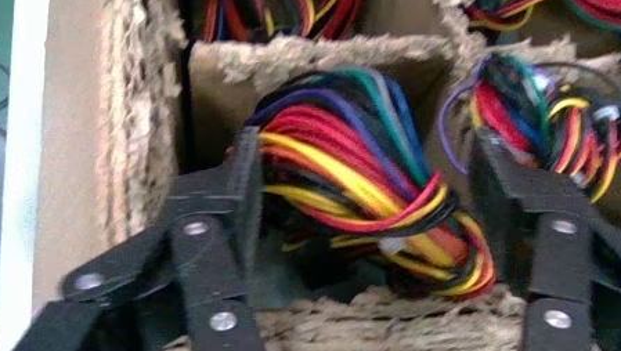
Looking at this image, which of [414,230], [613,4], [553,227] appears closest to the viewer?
[553,227]

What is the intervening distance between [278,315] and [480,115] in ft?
0.263

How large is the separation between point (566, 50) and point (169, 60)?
13.4cm

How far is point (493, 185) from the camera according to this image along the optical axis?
13.5 cm

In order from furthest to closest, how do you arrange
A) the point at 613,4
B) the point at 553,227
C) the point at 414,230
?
the point at 613,4 > the point at 414,230 > the point at 553,227

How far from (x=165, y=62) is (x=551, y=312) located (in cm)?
13.0

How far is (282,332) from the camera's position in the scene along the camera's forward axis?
157mm

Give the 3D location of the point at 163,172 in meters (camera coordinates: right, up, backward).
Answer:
(-0.041, 0.001, -0.170)

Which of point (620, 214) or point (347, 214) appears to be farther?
point (620, 214)

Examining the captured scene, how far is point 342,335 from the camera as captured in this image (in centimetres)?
15.4

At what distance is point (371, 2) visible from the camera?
0.250 meters

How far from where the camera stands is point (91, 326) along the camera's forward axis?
9.6 cm

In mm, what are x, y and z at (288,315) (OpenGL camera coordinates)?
(-6, -37, -162)

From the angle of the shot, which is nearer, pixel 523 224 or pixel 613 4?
pixel 523 224

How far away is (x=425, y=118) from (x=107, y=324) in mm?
133

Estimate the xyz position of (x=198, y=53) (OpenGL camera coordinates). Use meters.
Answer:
(-0.032, 0.036, -0.175)

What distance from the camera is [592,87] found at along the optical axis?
0.636 feet

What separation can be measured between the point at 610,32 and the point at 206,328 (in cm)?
20.6

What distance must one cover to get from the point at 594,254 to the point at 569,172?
0.083m

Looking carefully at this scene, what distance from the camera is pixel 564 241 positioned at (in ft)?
0.357

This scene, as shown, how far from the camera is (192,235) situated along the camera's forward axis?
11.2 centimetres

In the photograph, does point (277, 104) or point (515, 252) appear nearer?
point (515, 252)

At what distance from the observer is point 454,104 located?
185 millimetres
